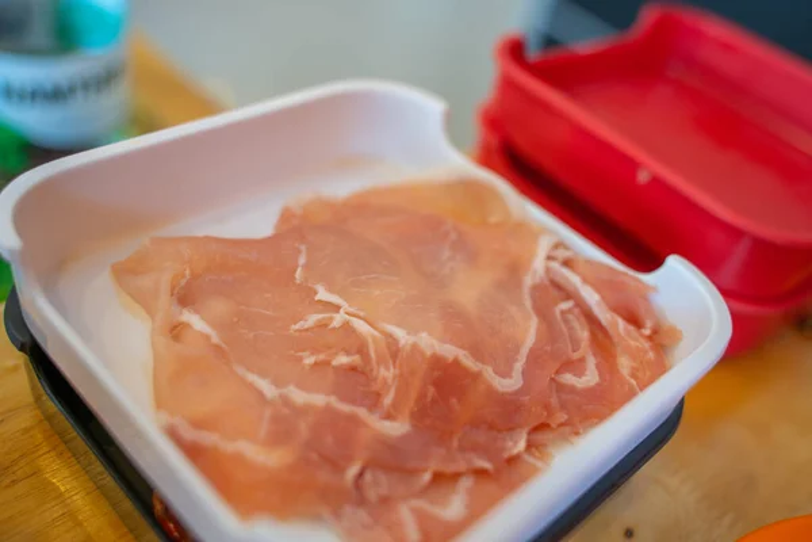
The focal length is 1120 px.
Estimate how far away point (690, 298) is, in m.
0.325
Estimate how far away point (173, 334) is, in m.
0.301
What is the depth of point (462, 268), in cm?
33.1
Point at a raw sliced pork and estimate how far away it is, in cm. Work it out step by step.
Pixel: (389, 354)
Opposite edges: (157, 366), (677, 338)
Size in pixels = sqrt((677 - 157)^2 + (366 - 338)^2) = 521 px
True size ≈ 14.0 cm
Depth = focal length * true size / size in pixels = 1120 * 14.0 / 521 = 30.1 cm
